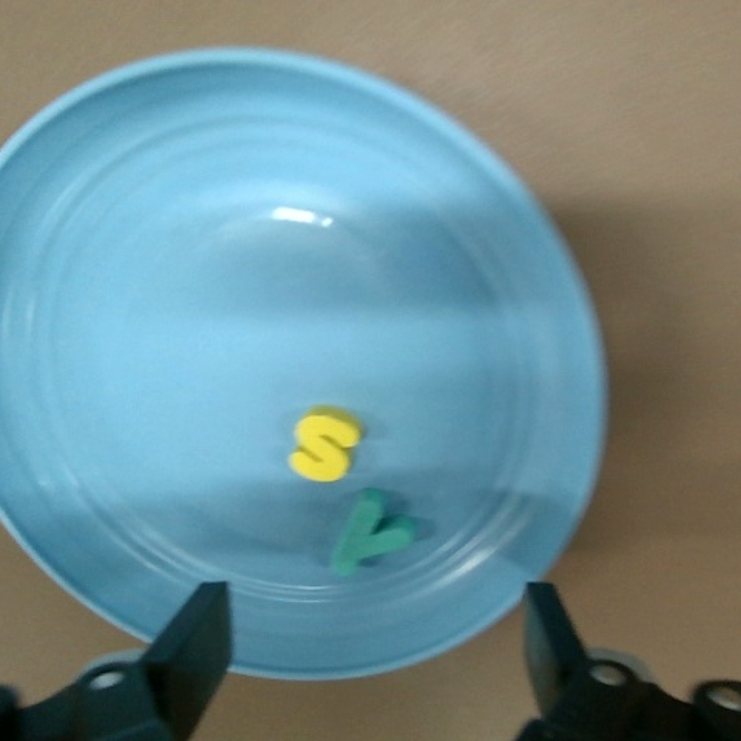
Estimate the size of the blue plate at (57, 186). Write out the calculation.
Physical size ≈ 19.3 cm
Opposite edges: (29, 122), (512, 606)
Size in pixels = sqrt((512 - 29)^2 + (606 - 122)^2) = 684 px
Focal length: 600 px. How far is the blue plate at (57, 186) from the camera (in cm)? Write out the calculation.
Distance from the camera = focal length * physical size / size in pixels = 600 * 19.3 / 684 = 16.9 cm
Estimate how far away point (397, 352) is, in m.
0.188
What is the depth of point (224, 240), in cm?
17.9
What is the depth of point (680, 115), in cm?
16.7
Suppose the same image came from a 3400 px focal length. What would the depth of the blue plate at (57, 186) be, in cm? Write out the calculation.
Distance from the camera = focal length * physical size / size in pixels = 3400 * 19.3 / 684 = 95.9 cm
